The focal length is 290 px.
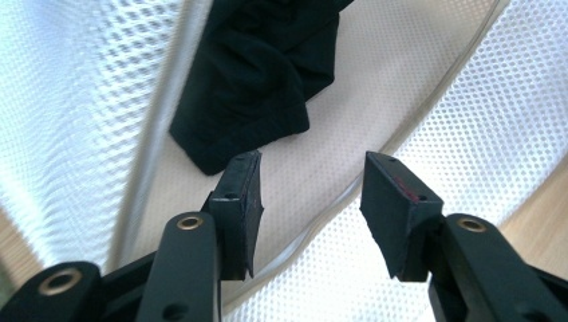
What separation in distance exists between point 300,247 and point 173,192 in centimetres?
9.3

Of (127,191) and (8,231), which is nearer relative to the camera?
(127,191)

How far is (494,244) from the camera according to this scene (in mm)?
61

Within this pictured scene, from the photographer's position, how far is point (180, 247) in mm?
61

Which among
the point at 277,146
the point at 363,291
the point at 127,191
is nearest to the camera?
the point at 127,191

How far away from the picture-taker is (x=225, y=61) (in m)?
0.181

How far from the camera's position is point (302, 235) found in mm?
186

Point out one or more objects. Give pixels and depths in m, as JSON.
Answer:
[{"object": "black garment", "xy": [257, 79], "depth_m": 0.179}]

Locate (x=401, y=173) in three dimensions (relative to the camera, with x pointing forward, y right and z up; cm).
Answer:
(8.6, 3.5, -0.4)

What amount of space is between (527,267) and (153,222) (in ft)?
0.621

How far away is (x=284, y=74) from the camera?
18.1 centimetres

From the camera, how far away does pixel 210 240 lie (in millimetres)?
63

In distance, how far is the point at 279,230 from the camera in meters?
0.188

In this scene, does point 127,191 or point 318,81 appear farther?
point 318,81

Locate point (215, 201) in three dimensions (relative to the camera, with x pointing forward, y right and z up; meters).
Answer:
(0.073, -0.017, -0.010)

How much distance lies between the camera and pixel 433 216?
0.072m

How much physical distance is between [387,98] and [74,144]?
8.05 inches

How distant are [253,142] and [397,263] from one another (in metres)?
0.138
